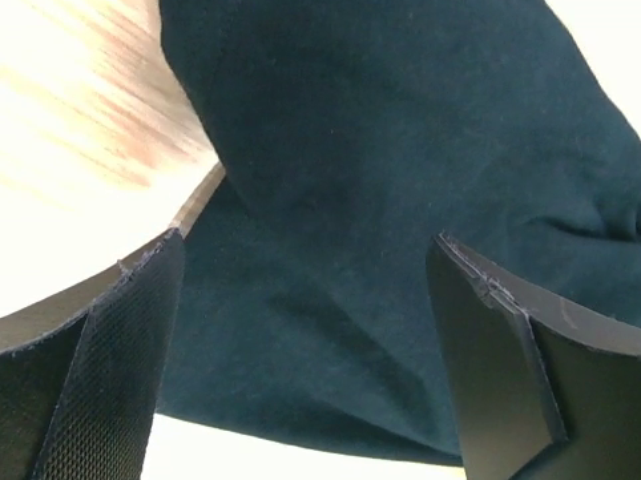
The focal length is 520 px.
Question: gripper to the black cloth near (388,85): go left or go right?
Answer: Right

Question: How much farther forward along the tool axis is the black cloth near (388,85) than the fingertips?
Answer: 0.046 meters

